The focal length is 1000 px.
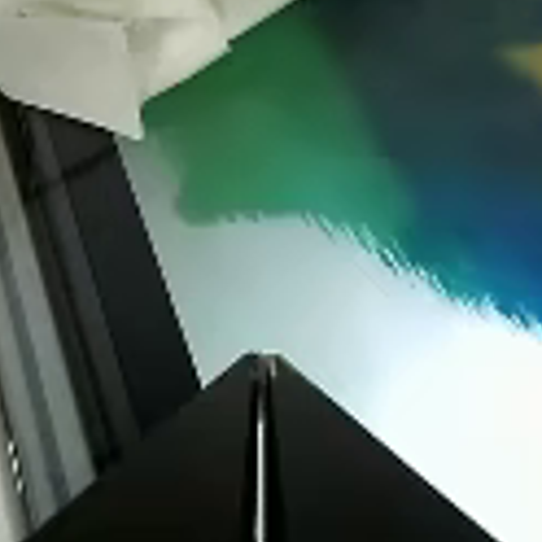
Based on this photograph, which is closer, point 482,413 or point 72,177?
point 482,413

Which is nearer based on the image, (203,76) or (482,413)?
(482,413)

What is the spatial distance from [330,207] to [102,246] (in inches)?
5.31

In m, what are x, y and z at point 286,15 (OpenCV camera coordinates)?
(0.009, -0.149, 0.584)

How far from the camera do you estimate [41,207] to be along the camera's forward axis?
23.15 inches

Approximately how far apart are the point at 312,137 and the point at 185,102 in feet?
0.299

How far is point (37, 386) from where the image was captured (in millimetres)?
524

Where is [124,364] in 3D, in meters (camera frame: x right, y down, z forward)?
(-0.075, 0.048, 0.513)

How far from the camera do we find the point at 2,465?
1.660 feet

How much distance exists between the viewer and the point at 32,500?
1.607 feet

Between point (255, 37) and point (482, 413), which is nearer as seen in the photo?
point (482, 413)

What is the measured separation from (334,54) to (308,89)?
25mm

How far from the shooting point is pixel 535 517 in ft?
1.306

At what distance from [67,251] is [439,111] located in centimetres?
21.9

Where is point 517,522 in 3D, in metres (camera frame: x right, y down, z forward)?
(0.098, 0.100, 0.400)

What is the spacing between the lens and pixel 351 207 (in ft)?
1.645

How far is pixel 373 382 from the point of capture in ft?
1.482

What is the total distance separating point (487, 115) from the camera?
1.625 ft

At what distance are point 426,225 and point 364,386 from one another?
0.086m

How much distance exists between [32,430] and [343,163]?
21.0 centimetres

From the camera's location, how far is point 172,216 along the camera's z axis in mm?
545
